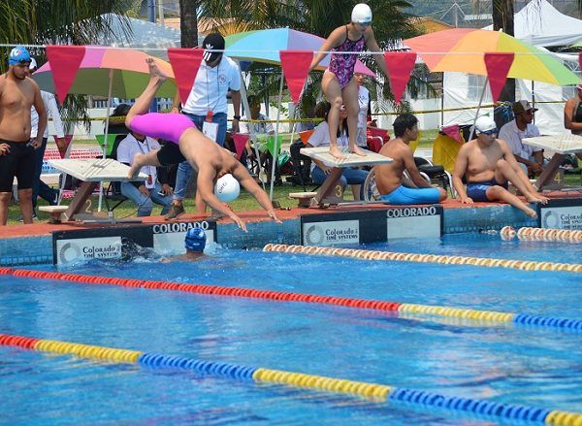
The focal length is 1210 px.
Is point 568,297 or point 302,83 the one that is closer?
point 568,297

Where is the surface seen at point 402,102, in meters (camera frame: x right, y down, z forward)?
(2.57, -2.56, 27.97)

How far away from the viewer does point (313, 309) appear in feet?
28.1

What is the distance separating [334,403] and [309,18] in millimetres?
17583

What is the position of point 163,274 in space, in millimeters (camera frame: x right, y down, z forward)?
(-1098, 526, 10406)

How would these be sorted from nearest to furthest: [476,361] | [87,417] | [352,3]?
[87,417], [476,361], [352,3]

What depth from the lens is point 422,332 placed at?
299 inches

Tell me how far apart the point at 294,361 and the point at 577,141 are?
8.46m

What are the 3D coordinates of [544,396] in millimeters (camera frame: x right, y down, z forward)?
(1214, 878, 5785)

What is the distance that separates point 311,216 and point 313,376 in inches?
250

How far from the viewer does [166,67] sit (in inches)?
590

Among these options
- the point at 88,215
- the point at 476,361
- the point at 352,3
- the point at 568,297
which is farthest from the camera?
the point at 352,3

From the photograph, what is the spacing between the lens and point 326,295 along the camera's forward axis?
9.14 meters

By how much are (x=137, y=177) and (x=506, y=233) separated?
4025 millimetres

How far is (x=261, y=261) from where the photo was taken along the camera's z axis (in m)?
11.1

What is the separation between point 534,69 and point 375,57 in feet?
11.5

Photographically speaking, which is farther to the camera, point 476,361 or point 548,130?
point 548,130

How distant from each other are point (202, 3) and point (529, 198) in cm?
785

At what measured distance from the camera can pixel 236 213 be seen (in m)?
13.2

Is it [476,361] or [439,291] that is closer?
[476,361]

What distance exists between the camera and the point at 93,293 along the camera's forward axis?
945cm

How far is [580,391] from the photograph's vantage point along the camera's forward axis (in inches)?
230

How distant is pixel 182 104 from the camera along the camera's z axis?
12.1m
